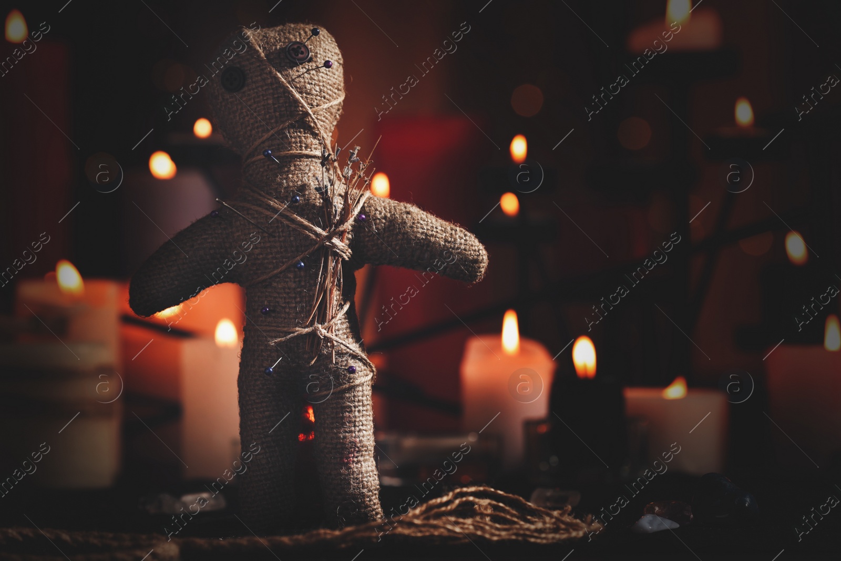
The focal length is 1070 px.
<question>Tell me which of the spot at pixel (714, 339) and the voodoo doll at (298, 267) sits nearer to the lens.</question>
<answer>the voodoo doll at (298, 267)</answer>
<question>Range to the small stone at (722, 501)?</question>
<answer>565 millimeters</answer>
<question>Looking at this photo, what's the depth of the lit candle at (69, 378)?</question>
<answer>629 millimeters</answer>
<question>which is nearer, the spot at pixel (197, 238) or the tall candle at (504, 386)</question>
<answer>the spot at pixel (197, 238)</answer>
<question>Depth estimate for the spot at pixel (307, 77), please.</question>
<answer>561 millimeters</answer>
<question>Depth reading at the spot at pixel (759, 82)?</question>
<answer>935 millimeters</answer>
<question>Straight-line distance, the voodoo doll at (298, 267) to the lit candle at (69, 378)?</question>
<answer>175 millimeters</answer>
